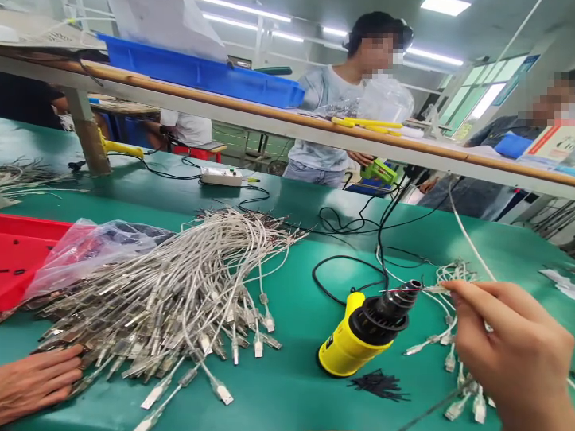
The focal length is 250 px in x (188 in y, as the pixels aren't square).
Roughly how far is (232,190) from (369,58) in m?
0.85

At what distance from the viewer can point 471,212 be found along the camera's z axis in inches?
54.61

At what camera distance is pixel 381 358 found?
0.45 meters

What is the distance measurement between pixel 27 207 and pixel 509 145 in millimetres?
1272

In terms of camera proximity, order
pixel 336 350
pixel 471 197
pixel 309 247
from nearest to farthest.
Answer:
pixel 336 350 → pixel 309 247 → pixel 471 197

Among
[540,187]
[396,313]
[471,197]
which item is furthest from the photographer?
[471,197]

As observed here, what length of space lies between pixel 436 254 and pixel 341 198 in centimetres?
69.2

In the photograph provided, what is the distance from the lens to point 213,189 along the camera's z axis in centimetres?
104.7

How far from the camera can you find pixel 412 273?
0.74 m

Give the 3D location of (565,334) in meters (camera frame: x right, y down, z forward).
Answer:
(0.207, 0.118, 0.164)

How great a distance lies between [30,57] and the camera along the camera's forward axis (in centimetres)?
43.4

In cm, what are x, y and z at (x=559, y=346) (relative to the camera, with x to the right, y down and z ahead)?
(19.8, 12.7, 15.9)

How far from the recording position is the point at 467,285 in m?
0.21

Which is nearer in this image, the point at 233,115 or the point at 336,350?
the point at 336,350

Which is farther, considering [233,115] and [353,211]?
[353,211]

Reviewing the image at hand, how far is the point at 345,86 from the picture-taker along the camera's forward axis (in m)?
1.05

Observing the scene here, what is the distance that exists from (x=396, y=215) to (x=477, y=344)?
1206mm

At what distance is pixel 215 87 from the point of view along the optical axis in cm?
50.2

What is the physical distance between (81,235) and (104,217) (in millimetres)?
246

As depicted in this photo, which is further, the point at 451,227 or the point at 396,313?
the point at 451,227

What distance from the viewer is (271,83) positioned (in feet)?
1.59

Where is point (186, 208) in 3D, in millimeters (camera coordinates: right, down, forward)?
(-354, -31, 920)

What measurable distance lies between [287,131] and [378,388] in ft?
1.98
